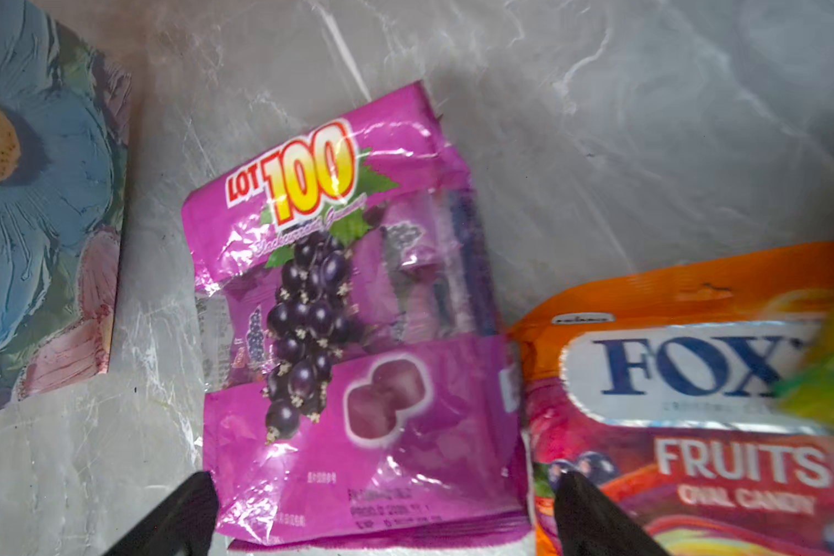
If I want the fingers aimed exactly at the bag at 792,517, how do I shift them without going forward?
[A] 125 mm right and 24 mm up [B] 125 mm left and 24 mm down [C] 125 mm right and 24 mm down [D] 125 mm left and 24 mm up
[C] 125 mm right and 24 mm down

What is the lateral distance, with direction, from the gripper tips to the purple packet at 361,444 (mm)?
9 mm left.

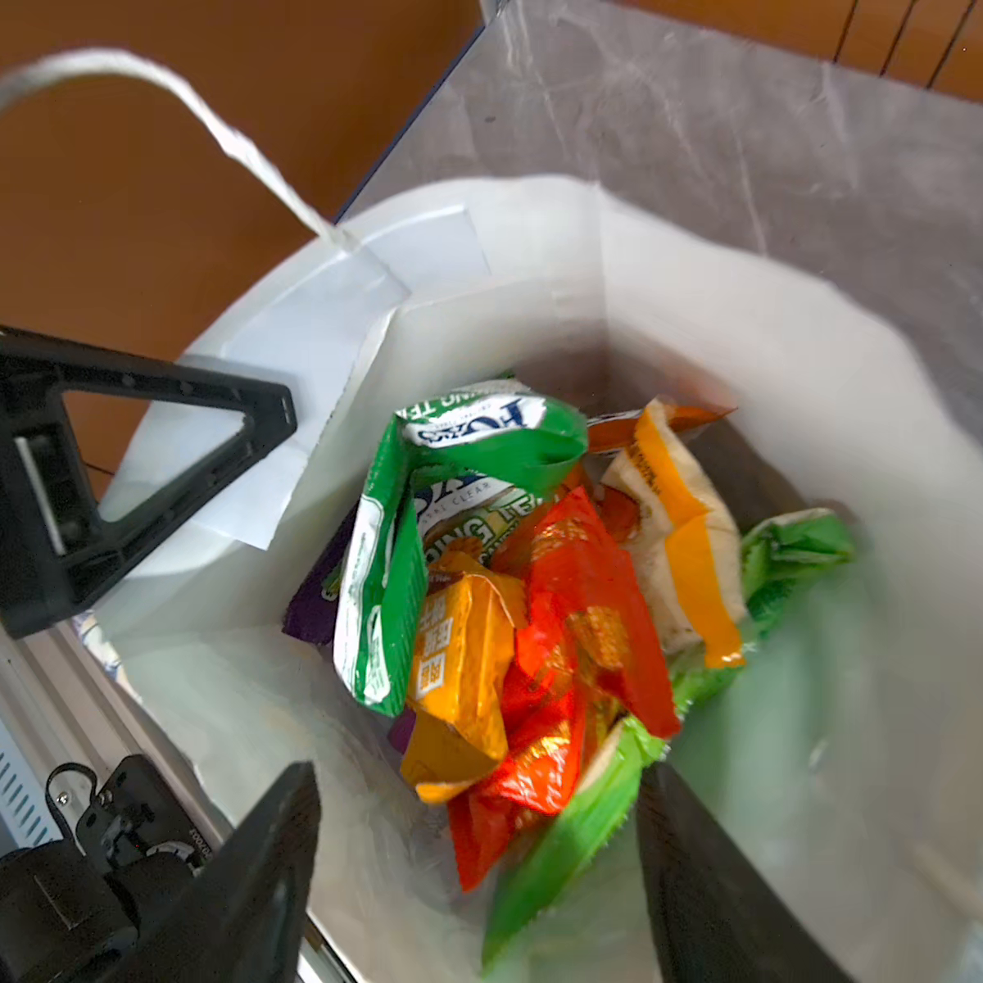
If I want the fingers aimed exactly at the green packet at 491,428, how do I shift them without going forward?
[A] 3 mm right and 32 mm up [B] 3 mm right and 32 mm down
[A] 3 mm right and 32 mm up

What is the lateral distance, with direction, from the gripper tips to the purple packet at 311,609?
[A] 76 mm left [B] 76 mm right
[A] 76 mm left

